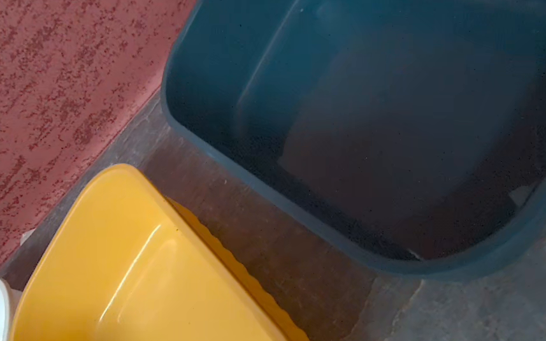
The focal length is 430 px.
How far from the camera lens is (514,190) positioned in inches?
7.87

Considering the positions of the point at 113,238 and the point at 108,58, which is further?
the point at 108,58

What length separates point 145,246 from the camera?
33.8 centimetres

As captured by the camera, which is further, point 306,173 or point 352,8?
point 352,8

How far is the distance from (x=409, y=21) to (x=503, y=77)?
0.07 meters

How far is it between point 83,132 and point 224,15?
234 mm

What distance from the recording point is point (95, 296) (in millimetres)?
333

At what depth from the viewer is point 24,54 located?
1.294ft

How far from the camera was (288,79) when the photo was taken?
31.5 cm

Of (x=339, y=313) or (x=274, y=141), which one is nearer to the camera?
(x=339, y=313)

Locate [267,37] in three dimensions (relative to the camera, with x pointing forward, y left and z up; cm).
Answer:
(33.2, 0.4, 8.7)

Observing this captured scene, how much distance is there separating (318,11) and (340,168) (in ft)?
0.39

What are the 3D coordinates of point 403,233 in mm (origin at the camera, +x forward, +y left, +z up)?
(224, -69, -32)

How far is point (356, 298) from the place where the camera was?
227mm

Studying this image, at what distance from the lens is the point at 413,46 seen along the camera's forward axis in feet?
0.86

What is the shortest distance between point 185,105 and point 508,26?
19.2cm

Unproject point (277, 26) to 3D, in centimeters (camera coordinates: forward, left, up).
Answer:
(33.2, -0.4, 9.5)

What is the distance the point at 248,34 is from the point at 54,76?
0.20m

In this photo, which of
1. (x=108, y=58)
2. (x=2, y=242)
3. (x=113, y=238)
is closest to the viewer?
(x=113, y=238)

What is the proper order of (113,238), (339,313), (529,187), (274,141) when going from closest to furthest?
(529,187) → (339,313) → (274,141) → (113,238)

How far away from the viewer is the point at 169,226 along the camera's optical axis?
330 millimetres

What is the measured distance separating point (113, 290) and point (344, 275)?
20.0 centimetres

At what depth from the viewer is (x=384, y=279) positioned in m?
0.22
